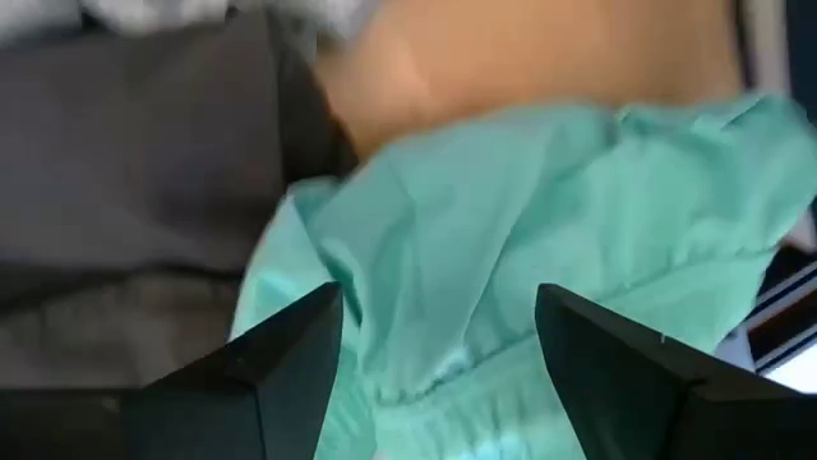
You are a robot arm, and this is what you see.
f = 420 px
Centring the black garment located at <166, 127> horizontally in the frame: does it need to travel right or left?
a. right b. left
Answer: a
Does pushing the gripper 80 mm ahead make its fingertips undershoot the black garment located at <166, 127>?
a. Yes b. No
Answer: b
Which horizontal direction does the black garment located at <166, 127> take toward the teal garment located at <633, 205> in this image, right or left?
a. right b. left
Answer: a
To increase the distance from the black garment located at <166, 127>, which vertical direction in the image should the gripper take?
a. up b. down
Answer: b
